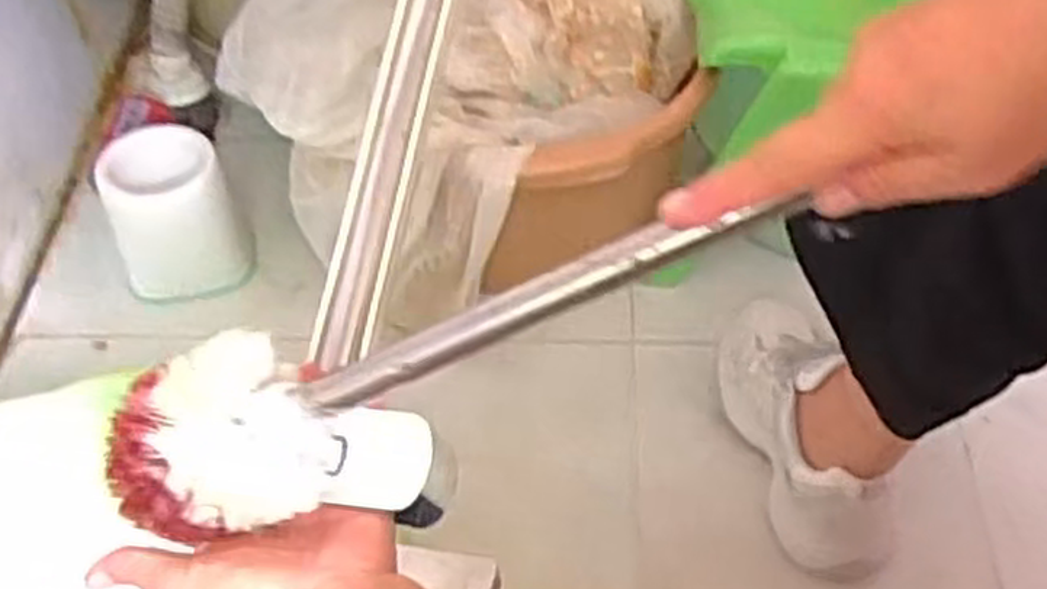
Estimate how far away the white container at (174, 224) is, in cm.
102.3
